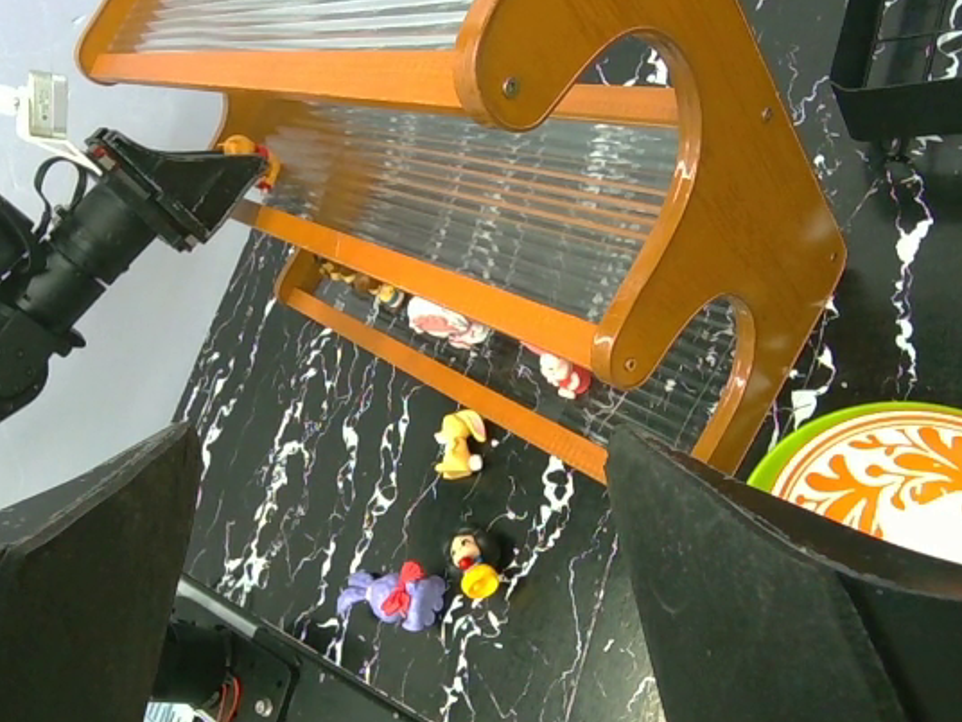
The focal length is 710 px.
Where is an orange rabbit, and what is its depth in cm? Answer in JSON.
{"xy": [460, 464], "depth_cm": 51.7}
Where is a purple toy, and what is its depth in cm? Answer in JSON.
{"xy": [408, 595], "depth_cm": 48.3}
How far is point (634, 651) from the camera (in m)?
0.404
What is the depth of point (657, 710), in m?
0.384
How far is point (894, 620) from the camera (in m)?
0.061
